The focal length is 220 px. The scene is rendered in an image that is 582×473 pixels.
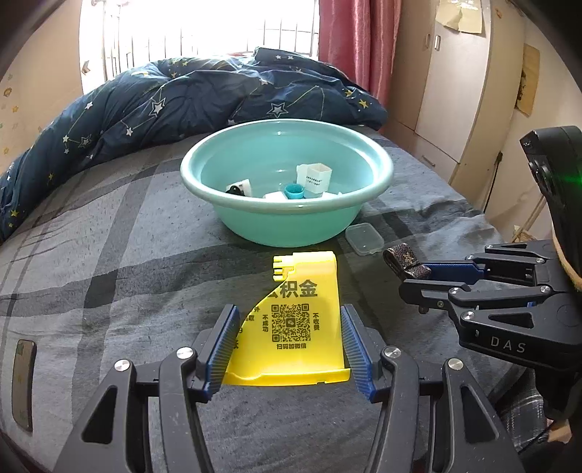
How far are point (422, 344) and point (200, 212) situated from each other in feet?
1.088

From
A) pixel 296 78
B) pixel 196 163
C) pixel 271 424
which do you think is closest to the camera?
pixel 271 424

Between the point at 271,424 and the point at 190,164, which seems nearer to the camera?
the point at 271,424

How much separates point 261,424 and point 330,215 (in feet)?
0.654

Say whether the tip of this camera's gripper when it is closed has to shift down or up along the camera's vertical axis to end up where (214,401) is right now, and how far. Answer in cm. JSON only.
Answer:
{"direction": "down", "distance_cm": 8.8}

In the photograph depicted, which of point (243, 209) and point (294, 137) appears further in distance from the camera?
point (294, 137)

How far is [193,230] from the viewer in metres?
0.285

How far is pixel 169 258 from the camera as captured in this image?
250 millimetres

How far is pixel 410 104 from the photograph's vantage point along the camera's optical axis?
0.931 m

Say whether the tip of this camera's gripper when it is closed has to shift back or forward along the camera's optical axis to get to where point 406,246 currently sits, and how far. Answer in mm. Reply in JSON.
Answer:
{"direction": "forward", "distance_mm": 37}

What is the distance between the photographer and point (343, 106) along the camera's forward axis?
21.49 inches

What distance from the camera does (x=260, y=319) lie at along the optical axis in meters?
0.115

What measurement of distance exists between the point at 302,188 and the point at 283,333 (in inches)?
10.89

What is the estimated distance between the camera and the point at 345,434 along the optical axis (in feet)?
0.425

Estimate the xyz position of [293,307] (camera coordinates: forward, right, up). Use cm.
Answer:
(11.8, 0.3, -3.0)

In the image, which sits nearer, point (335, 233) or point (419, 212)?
point (335, 233)

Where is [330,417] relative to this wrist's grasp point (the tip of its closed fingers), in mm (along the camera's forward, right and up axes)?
(10, 35, -98)

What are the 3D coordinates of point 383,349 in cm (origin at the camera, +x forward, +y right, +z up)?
(7.9, 3.9, -4.0)

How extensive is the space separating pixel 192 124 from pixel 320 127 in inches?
15.26

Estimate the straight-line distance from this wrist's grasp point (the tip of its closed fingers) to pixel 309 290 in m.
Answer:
0.021

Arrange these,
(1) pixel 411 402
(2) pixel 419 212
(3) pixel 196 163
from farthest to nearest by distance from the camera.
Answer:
(2) pixel 419 212 > (3) pixel 196 163 > (1) pixel 411 402

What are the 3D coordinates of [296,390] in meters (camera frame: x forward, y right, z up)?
(0.159, 0.008, -0.114)

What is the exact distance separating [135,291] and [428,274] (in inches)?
11.65

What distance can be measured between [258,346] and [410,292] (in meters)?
0.113

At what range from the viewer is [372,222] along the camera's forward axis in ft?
0.987

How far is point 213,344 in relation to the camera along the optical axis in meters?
0.084

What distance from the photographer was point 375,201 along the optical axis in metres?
0.342
